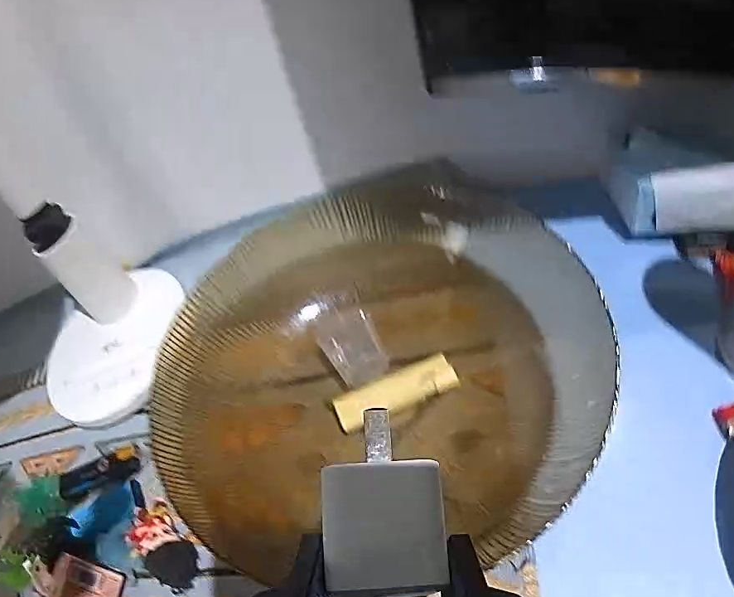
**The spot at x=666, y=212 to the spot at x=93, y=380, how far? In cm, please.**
About 48.2 centimeters apart.

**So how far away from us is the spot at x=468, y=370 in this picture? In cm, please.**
Roughly 33.3 centimeters.

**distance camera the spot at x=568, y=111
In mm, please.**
Around 384 millimeters.

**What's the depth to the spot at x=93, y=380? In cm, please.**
About 38.9 centimeters.

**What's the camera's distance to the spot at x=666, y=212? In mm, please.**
Maybe 344 millimeters.

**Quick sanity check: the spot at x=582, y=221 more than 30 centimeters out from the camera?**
yes

